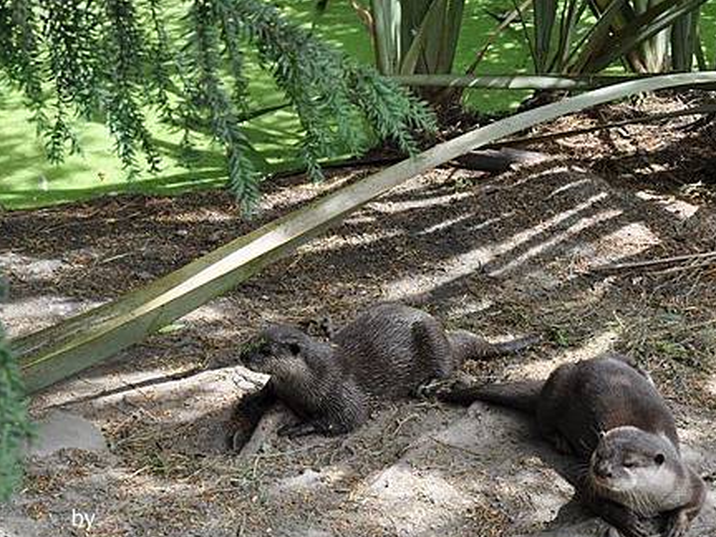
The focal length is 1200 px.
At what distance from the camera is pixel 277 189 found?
5490 millimetres

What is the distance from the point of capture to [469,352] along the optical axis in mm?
4016

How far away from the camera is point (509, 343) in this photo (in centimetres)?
405

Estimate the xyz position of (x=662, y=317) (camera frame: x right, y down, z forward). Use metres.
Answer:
(1.06, 0.17, 4.19)

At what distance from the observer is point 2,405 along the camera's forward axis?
1.47m

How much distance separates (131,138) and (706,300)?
2752mm

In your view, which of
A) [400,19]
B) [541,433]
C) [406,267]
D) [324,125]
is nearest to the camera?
[324,125]

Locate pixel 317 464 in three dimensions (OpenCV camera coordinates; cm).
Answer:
(-12, 57, 349)

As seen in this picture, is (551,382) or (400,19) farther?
(400,19)

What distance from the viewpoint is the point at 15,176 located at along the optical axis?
590cm

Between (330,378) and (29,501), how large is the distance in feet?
3.26

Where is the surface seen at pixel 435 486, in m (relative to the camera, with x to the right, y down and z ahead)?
(0.21, 0.60, 3.29)

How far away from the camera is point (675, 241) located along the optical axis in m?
4.74

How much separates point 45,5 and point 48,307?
2.45 meters

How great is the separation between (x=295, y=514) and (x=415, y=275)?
5.30ft

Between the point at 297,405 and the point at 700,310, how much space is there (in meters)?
1.49

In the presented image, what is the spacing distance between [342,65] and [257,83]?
4973 mm

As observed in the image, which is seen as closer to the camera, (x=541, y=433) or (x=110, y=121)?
(x=110, y=121)

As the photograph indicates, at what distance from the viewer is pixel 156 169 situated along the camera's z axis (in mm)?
2327

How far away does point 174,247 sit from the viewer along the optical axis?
487cm

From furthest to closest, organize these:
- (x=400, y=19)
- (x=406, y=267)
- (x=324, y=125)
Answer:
(x=400, y=19) → (x=406, y=267) → (x=324, y=125)

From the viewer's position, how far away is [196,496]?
3.25 m
